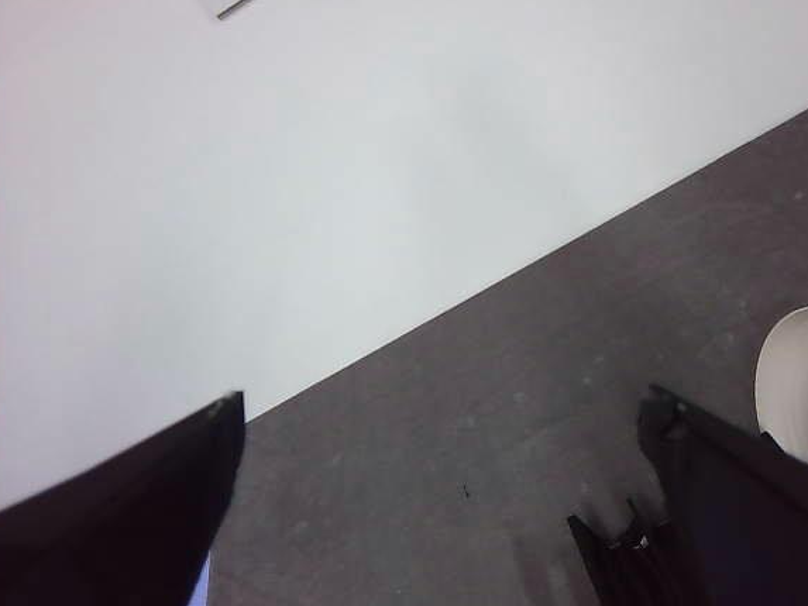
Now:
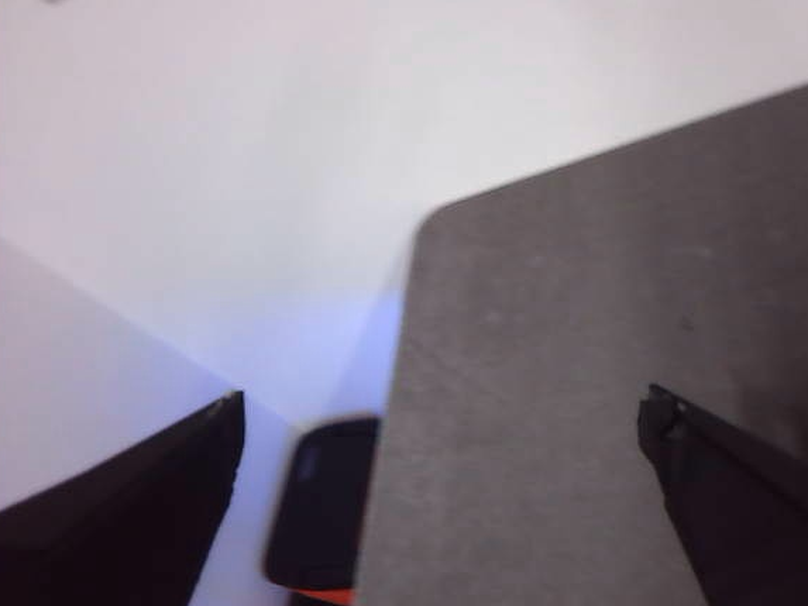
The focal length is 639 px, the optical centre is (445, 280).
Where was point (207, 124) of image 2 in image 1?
out of view
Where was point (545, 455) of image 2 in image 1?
out of view
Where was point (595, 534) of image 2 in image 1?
out of view
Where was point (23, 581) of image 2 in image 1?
on the gripper
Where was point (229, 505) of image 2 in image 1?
on the gripper
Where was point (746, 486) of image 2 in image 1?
on the gripper
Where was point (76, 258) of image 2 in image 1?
out of view
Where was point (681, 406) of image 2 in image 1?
on the gripper
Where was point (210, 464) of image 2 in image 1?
on the gripper
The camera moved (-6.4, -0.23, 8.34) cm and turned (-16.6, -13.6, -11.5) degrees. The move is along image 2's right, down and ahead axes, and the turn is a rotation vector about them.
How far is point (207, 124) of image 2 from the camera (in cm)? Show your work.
In image 1: out of view, so can't triangulate
Depth ≈ 80.4 cm
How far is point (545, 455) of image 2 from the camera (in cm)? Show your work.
In image 1: out of view, so can't triangulate
Depth ≈ 54.6 cm
